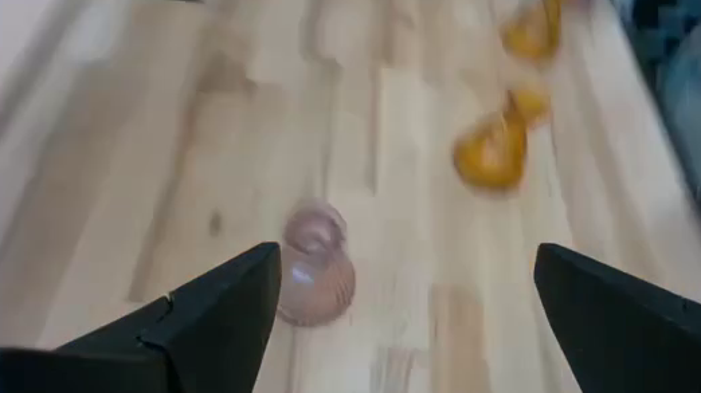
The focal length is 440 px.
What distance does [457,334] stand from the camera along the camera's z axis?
1.052 feet

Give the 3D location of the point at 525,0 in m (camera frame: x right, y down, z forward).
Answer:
(0.225, -0.251, 0.537)

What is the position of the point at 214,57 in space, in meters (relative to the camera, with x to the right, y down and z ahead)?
(-0.134, -0.138, 0.431)

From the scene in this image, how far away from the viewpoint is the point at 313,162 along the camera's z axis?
382mm

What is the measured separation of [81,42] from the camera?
420 mm

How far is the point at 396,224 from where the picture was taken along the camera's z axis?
0.361 metres

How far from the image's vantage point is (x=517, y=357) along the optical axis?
0.317 meters

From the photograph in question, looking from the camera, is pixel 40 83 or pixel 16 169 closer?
pixel 16 169

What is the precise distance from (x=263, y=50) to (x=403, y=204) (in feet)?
0.712

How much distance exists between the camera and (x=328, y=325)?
0.316m

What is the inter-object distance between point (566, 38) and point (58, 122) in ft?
1.778

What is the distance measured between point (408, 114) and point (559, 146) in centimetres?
15.5

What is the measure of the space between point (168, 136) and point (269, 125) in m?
0.086

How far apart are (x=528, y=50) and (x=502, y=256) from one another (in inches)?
10.20

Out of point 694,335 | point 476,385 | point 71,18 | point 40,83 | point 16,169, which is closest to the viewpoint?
point 694,335

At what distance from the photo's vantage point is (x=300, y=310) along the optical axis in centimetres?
31.4

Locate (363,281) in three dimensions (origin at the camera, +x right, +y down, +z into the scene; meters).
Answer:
(0.010, 0.065, 0.334)

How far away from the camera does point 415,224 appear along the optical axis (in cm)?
36.3

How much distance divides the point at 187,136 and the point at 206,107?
3.5cm

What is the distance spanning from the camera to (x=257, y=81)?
1.382ft

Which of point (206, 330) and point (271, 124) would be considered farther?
point (271, 124)

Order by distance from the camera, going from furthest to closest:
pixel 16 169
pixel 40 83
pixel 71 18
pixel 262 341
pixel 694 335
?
pixel 71 18 → pixel 40 83 → pixel 16 169 → pixel 262 341 → pixel 694 335

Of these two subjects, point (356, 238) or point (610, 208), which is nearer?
point (356, 238)
